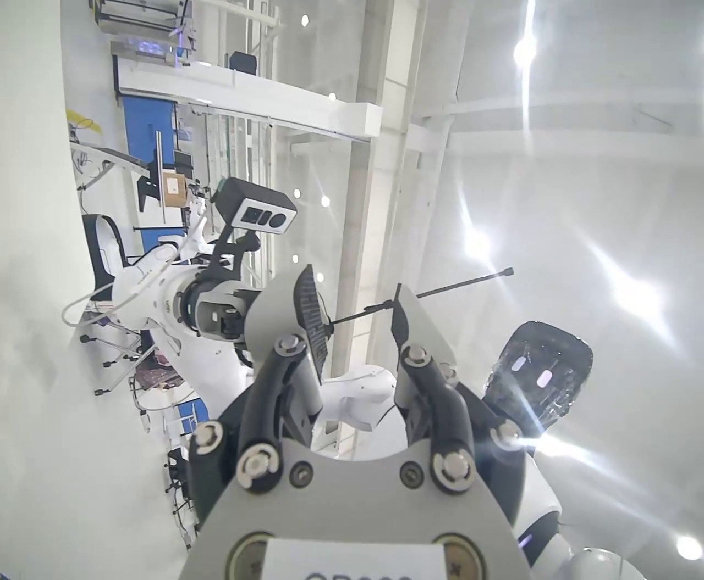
Input: How long would a straight line from point (541, 233) to point (337, 98) be (meters)?
Output: 3.6 meters
Input: Report the depth value at point (352, 7). (in meters)
Output: 3.5 meters
Input: I'm wondering how far point (352, 7) is from point (138, 141). (in meters)
Output: 3.5 meters
Input: Work out how far point (138, 141) is from the camera's viewpoint. (in meters)
Output: 3.3 meters
Input: Compute the depth of point (584, 48) in camera coordinates. (in meters)
Output: 2.0 meters
Input: Which is nearest the camera out of point (494, 470) and point (482, 213)?
Output: Point (494, 470)
Input: How far away does point (541, 233) sit from the point where this was shot (meters)?
Output: 2.5 meters
Input: distance from camera to point (337, 98) (meters)?
Output: 4.0 meters
